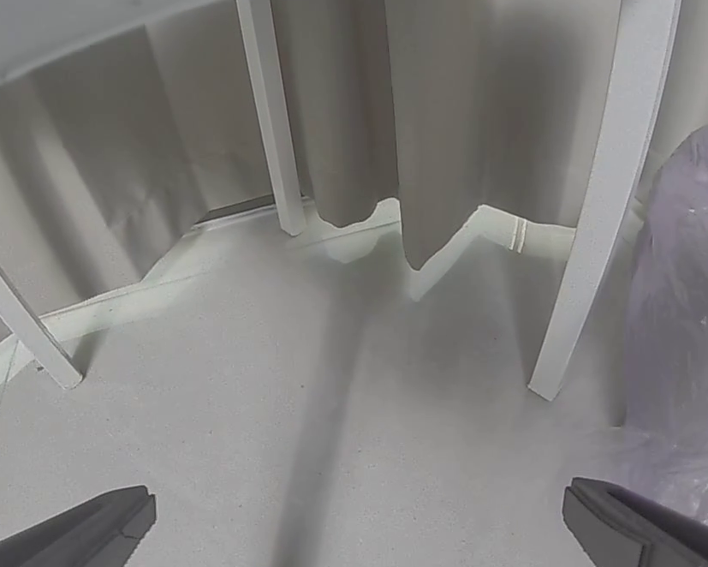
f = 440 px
**Question:** Of the surface at (271, 523) and the surface at (615, 546), which sits deeper in the scene?
**Answer:** the surface at (271, 523)

**Question:** Of the surface at (233, 28) and the surface at (563, 26), which sits deeper in the scene?
**Answer:** the surface at (233, 28)

**Question:** Please tell me the depth of the surface at (365, 107) as seen from the camera.
**Answer:** 470 millimetres

**Question:** Camera-to-surface at (264, 343) range?
**Answer:** 463 millimetres

**Question:** From the camera, how far is the surface at (170, 64)?
**Answer:** 455 millimetres

**Question:** What is the true 3D distance from the surface at (365, 107) to the surface at (170, 64)?
**Answer:** 232 millimetres

